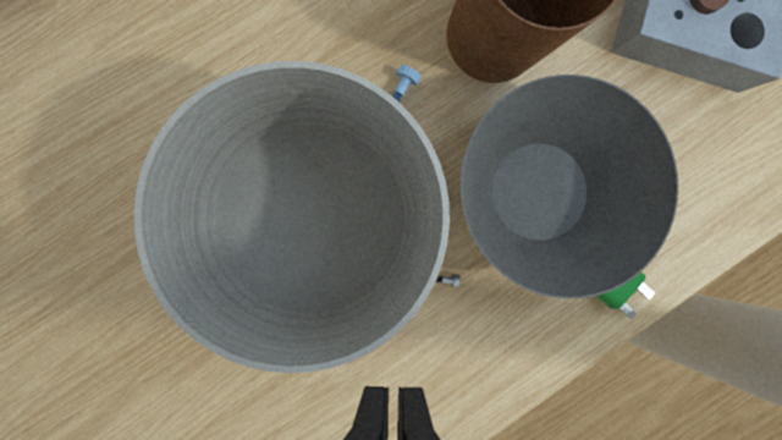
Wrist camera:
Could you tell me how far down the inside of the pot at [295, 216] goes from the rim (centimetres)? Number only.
13.2
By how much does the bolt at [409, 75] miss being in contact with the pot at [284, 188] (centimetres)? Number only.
2.3
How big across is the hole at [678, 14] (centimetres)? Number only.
0.8
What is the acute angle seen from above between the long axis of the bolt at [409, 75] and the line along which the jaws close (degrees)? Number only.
63
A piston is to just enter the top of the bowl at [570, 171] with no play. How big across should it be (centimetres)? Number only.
15.3
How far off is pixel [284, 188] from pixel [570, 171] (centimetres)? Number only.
23.0
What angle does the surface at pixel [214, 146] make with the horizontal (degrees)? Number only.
86
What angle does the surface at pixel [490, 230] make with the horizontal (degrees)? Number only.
57
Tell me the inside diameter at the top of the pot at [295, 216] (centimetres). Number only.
16.6
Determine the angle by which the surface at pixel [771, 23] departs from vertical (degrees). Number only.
90
